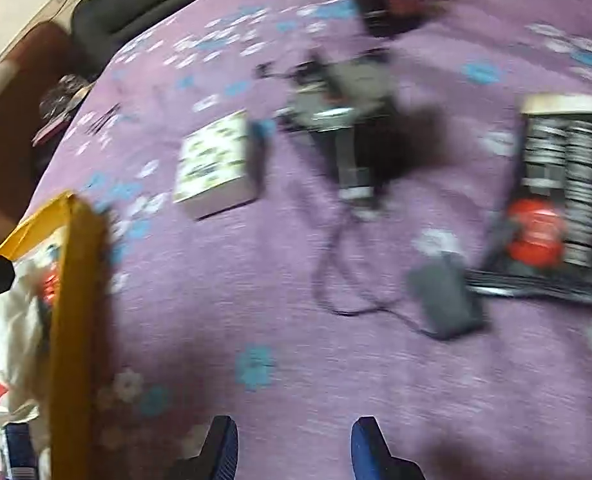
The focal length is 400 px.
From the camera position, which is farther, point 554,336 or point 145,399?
point 145,399

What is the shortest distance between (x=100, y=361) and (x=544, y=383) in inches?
10.85

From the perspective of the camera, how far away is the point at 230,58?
404 millimetres

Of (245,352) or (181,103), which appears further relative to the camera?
(181,103)

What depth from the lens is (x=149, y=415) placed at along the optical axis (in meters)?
0.209

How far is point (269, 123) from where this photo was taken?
0.297 m

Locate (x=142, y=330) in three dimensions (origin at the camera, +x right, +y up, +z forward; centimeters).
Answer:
(-10.4, -5.8, 24.8)

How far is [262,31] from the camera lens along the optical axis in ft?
1.350

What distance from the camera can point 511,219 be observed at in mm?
152

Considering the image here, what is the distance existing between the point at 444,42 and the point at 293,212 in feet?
0.617

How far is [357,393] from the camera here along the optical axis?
0.168m

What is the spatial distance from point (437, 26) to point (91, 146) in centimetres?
41.8

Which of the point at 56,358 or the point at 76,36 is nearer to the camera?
the point at 56,358

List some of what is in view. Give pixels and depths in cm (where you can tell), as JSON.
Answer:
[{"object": "box", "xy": [75, 329], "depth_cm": 24.8}, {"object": "cable", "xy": [335, 311]}, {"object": "black packet", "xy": [565, 201], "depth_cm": 13.7}]

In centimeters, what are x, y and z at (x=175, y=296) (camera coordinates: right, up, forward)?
(-7.9, -3.5, 25.0)

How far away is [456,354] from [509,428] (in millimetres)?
41

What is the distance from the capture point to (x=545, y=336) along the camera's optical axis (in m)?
0.144

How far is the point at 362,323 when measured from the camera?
0.186 m
